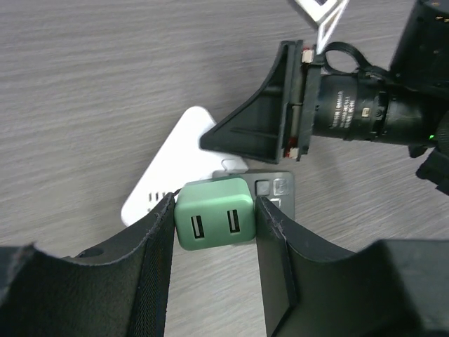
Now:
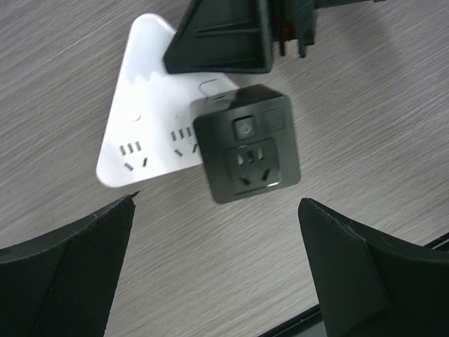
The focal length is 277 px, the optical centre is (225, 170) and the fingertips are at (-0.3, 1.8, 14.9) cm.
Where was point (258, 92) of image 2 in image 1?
[268, 170]
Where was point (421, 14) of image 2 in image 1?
[359, 154]
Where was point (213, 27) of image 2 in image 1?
[244, 128]
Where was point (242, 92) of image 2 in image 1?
[254, 169]
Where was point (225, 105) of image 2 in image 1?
[243, 173]
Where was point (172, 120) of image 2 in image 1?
[196, 180]
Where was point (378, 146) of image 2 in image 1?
[330, 237]
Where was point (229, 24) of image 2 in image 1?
[255, 129]
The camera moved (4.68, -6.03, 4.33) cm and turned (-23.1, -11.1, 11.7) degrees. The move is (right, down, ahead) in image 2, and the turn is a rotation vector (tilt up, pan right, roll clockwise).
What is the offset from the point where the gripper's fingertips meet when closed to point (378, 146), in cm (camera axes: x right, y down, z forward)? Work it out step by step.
Same point in image 1: (330, 237)
Lens distortion: small
Corrected for the turn = (330, 237) rotated by (23.1, 11.1, -11.7) degrees = (398, 94)
Parallax in y = 94 - 146 = -52 px
Pixels from centre = 94 - 170 = -76 px
Depth = (focal length * move down - pixels from centre * move ahead) / parallax = (277 * (-6.03) - (-76) * 4.33) / (-52) = (-1670.31 - (-329.08)) / (-52) = -1341.23 / (-52) = 25.8 cm
Right of the camera: about 14.5 cm
Down from the camera: about -2.2 cm
From the fingertips = (right, down, depth) - fingertips = (14.5, -2.2, 25.8) - (-0.3, 1.8, 14.9) = (14.8, -4.0, 10.9) cm
Is that point where the fingertips would close? no
